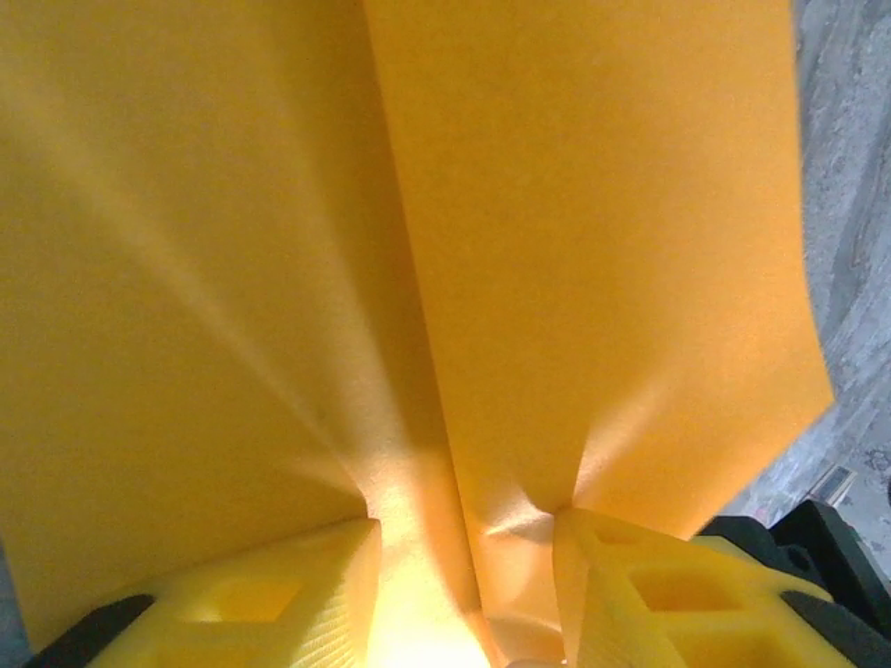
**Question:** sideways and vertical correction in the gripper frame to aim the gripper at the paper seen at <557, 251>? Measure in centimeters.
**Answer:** right: 1.5 cm, then up: 4.7 cm

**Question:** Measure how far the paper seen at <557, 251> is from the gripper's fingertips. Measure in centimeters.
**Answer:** ~5.1 cm

